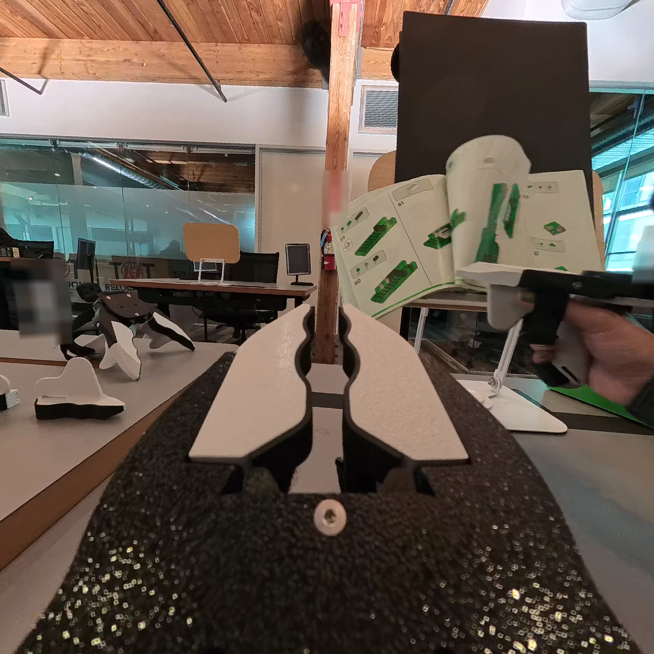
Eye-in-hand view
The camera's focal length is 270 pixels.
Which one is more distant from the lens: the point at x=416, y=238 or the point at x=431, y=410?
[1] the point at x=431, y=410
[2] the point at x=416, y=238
[2] the point at x=416, y=238
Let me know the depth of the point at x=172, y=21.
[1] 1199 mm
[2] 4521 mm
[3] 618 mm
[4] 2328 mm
[4] 2328 mm
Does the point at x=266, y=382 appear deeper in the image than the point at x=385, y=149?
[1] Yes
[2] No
[2] No
